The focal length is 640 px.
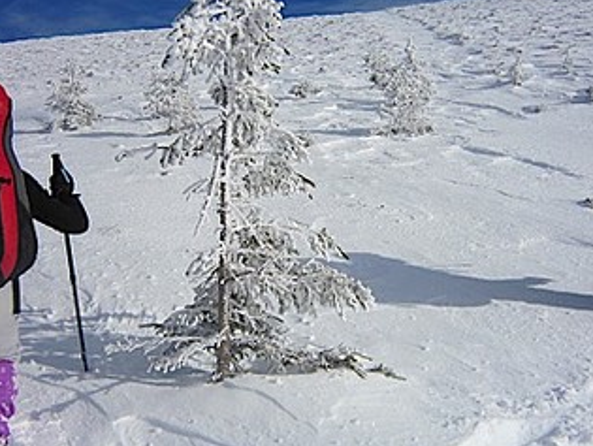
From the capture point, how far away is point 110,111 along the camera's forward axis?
1690 cm

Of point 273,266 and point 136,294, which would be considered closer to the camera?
point 273,266

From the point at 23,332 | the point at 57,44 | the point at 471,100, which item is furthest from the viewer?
the point at 57,44

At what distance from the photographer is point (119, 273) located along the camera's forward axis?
19.1ft

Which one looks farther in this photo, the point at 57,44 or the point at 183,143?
the point at 57,44

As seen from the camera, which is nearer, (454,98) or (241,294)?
(241,294)

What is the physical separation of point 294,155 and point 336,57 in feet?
75.1

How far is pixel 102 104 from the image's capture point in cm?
1832

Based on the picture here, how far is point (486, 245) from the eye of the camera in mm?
6733

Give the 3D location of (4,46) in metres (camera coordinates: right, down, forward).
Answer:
(-17.63, -10.70, 38.49)

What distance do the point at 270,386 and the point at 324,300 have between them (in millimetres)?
615

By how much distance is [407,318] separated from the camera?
16.3 feet

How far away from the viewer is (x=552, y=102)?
1534 cm

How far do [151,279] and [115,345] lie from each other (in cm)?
133

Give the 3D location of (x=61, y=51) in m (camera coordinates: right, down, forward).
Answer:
(-12.48, -9.09, 33.78)

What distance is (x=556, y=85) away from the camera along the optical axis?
17046mm

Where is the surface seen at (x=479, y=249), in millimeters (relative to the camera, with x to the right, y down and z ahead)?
(1897, 273, 6620)

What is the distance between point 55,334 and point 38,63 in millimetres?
28738

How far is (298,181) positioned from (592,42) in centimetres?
2350

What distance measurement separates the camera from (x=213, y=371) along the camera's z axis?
377 centimetres

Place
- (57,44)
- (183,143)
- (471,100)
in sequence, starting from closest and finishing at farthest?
1. (183,143)
2. (471,100)
3. (57,44)

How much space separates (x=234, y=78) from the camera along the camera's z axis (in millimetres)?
3274

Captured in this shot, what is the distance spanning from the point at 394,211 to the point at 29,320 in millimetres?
4484
